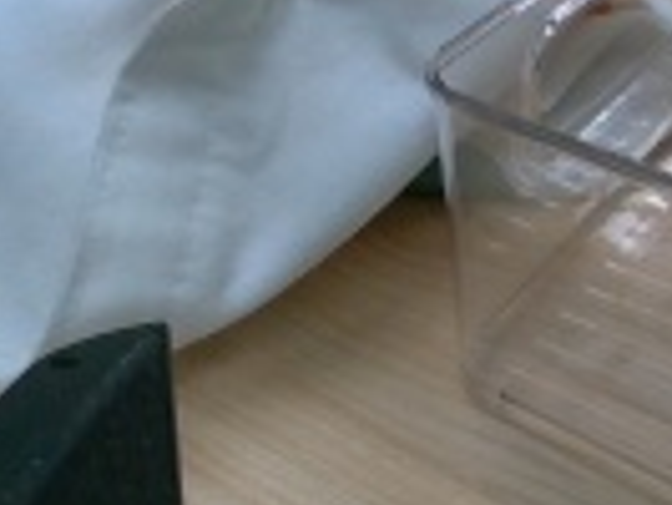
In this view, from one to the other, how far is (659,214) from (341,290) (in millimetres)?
108

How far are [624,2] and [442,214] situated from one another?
2.93 inches

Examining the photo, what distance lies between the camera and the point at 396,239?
0.279m

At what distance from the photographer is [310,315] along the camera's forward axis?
26.2cm

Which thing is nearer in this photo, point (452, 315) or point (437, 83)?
point (437, 83)

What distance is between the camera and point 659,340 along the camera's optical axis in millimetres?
237

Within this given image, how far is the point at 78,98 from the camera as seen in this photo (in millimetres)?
277

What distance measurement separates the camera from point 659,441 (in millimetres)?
218

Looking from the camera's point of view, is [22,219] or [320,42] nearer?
[320,42]

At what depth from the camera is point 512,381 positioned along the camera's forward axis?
23.3 cm

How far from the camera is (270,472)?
0.747ft

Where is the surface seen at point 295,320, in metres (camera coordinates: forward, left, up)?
(0.262, 0.009, -0.016)

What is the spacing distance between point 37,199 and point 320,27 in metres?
0.081

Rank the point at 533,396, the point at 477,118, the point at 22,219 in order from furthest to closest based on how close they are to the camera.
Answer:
the point at 22,219 → the point at 533,396 → the point at 477,118

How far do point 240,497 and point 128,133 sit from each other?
77 mm

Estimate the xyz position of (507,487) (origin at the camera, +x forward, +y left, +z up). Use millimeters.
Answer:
(216, -35, -47)

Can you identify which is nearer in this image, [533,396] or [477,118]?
[477,118]

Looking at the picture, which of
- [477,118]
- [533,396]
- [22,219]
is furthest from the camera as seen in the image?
[22,219]

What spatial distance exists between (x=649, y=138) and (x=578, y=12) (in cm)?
6.6

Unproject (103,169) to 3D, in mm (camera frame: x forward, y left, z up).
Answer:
(229, 46, 16)

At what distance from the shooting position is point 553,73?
0.219 meters

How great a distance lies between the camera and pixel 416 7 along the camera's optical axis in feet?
0.761

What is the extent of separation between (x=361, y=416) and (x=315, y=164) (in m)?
0.055
